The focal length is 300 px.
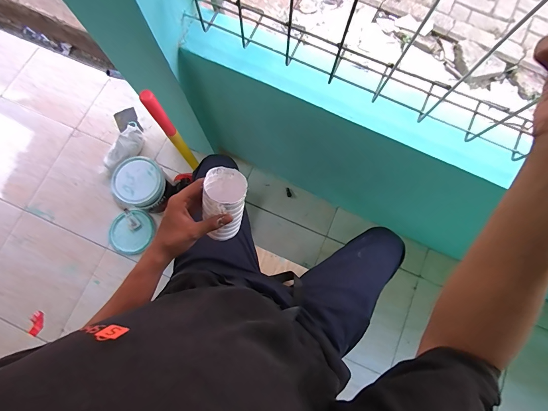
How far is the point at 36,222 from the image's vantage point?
44.92 inches

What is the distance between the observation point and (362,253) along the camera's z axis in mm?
722

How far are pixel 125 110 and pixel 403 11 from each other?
1.600 metres

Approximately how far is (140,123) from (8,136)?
56.7 cm

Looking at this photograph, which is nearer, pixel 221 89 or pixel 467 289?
pixel 467 289

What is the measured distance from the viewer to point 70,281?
1.132m

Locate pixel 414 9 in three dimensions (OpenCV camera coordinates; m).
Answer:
(0.804, -1.121, 1.691)

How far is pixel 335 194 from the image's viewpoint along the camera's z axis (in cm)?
122.8

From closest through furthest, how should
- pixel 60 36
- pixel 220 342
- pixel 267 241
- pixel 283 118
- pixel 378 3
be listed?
pixel 220 342, pixel 283 118, pixel 267 241, pixel 60 36, pixel 378 3

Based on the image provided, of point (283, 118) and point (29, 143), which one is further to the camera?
point (29, 143)

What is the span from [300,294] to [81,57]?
1708mm

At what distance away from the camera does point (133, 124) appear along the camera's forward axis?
4.037 ft

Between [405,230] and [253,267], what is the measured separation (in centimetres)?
74.8

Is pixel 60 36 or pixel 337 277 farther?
pixel 60 36

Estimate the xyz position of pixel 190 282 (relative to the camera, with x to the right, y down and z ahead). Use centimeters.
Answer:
(-15.7, 14.4, 55.3)

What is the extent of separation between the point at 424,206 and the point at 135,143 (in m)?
1.135

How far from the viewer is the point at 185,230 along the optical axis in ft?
1.387

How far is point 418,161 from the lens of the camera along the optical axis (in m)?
1.057

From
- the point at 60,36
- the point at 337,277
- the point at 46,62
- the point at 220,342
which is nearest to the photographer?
the point at 220,342

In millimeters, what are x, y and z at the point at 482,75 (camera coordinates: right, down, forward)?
(1147, -713, 1626)

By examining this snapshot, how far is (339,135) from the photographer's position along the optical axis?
42.97 inches

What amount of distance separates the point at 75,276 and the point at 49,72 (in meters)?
0.914

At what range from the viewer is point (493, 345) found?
0.290m
